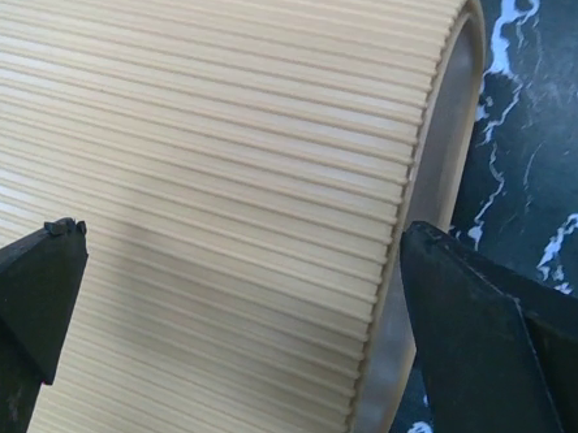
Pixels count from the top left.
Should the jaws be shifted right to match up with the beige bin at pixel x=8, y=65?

No.

